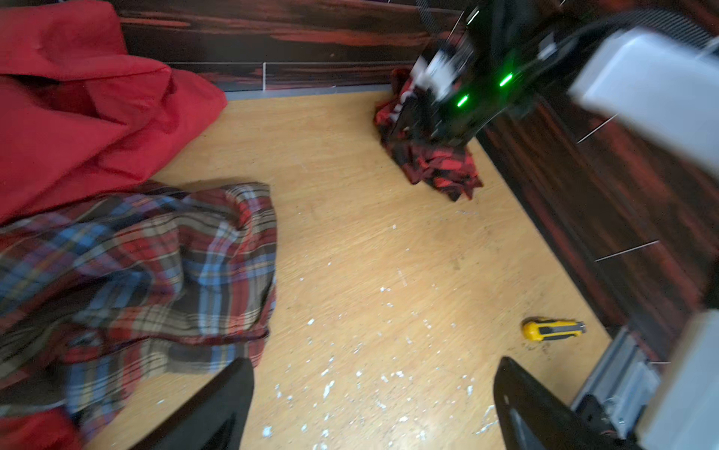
(1) Need depth of the spot at (262, 138) from the camera. I need it in meters. Number only.
Solution: 0.432
(2) What's the z-distance of the spot at (188, 365) from the camera in meters? Number only.
Solution: 0.251
(3) between the spot at (306, 87) and the spot at (142, 195) which is further from camera
Solution: spot at (306, 87)
(4) whats closer to the camera the spot at (299, 169) or the spot at (384, 357)
Solution: spot at (384, 357)
(5) If I'm looking through this camera, how far away is the spot at (145, 140) in meters? Number only.
Solution: 0.301
(6) Distance, the spot at (188, 365) to the spot at (145, 140) in meters? Number only.
Solution: 0.247
(7) Measure the straight-line distance from the spot at (142, 195) to the spot at (306, 87). I need it in meters. Number only.
Solution: 0.370
